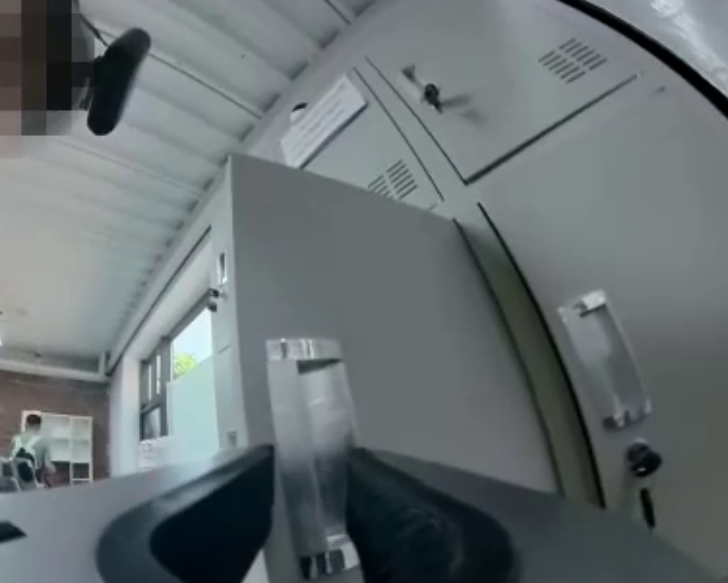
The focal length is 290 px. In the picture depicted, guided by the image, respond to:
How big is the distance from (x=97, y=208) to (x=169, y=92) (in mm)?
1036

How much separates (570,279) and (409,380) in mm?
196

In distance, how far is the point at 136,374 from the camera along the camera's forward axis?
2.960 meters

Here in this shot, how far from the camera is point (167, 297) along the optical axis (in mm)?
2213

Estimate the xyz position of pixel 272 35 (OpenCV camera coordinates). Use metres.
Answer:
(-0.410, -1.317, 1.166)

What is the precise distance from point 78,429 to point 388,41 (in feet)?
16.076

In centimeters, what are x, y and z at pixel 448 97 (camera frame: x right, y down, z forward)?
(12.6, -27.1, 37.3)

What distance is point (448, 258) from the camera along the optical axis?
0.893 feet

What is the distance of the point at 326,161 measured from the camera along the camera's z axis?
0.506 meters

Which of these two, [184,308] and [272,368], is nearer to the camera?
[272,368]

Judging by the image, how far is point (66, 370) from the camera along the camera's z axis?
2641 millimetres

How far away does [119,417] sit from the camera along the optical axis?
2.625m

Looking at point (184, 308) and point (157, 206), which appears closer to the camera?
point (157, 206)

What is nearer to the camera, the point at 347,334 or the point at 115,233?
the point at 347,334

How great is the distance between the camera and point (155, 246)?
2039 millimetres

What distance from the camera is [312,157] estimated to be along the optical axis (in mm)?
535

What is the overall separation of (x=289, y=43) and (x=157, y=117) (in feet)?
2.754

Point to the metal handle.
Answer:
(310, 456)
